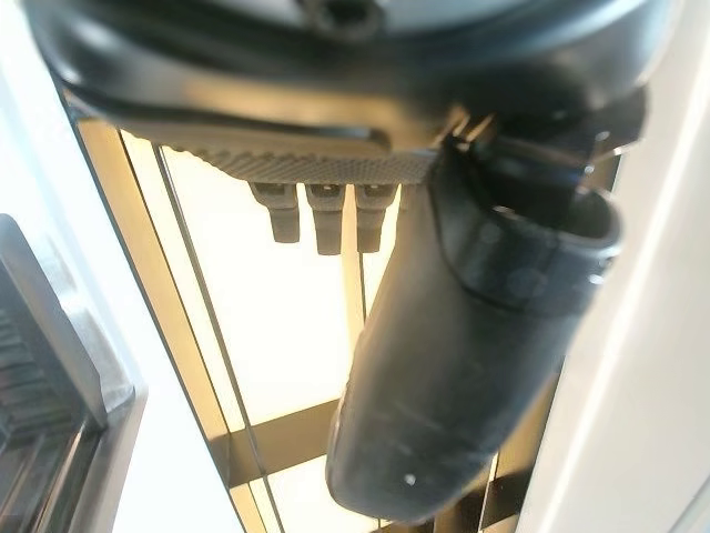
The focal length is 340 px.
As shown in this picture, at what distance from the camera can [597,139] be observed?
2.07 inches

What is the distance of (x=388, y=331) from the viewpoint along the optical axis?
6.4 centimetres

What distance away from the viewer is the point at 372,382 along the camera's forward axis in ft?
0.23

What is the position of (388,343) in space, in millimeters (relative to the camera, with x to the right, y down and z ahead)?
(4, 12, 65)

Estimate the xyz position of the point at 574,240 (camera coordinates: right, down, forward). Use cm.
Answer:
(3.0, -0.6, 4.9)

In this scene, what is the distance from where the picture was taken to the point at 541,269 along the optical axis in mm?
50

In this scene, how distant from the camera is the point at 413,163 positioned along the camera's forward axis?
0.241 feet

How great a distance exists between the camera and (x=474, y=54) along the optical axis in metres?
0.04

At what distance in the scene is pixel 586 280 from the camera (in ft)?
0.17

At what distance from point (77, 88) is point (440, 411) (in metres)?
0.08

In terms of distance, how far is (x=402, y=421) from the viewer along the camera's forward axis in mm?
67

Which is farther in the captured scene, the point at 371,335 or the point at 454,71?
the point at 371,335

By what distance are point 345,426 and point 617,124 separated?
0.257ft

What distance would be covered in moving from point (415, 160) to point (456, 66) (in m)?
0.03

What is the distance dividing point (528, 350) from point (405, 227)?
30 millimetres

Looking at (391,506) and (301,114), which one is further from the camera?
(391,506)

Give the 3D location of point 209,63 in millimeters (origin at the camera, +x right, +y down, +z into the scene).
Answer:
(-21, -29, 45)

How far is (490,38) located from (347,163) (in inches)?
1.49

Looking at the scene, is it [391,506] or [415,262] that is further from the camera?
[391,506]

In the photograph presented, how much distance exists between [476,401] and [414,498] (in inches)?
1.27

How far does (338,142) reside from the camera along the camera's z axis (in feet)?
0.19
